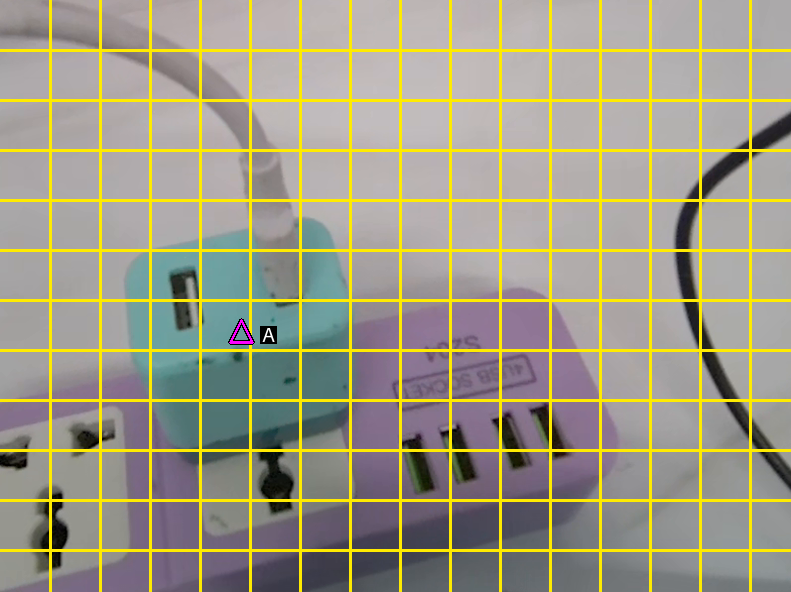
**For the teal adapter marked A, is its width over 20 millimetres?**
Yes.

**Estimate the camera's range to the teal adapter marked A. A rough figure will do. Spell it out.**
One hundred eighteen millimetres.

